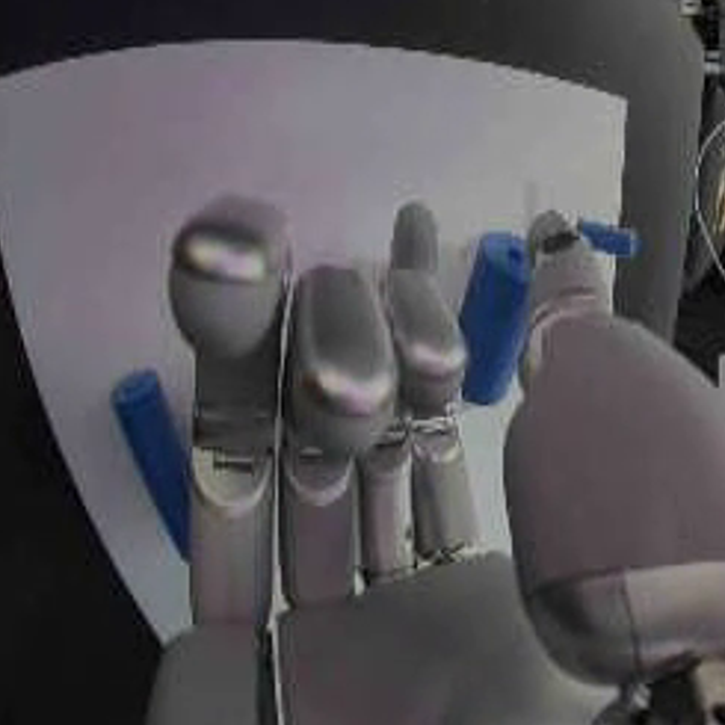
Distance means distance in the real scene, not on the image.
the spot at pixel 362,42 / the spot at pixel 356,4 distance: 1.2 centimeters
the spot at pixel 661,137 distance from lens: 33.0 centimeters
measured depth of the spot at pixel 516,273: 15.3 centimeters
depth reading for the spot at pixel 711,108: 83.5 centimeters
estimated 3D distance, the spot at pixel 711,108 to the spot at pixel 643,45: 110.8 centimeters
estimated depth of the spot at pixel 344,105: 13.4 centimeters
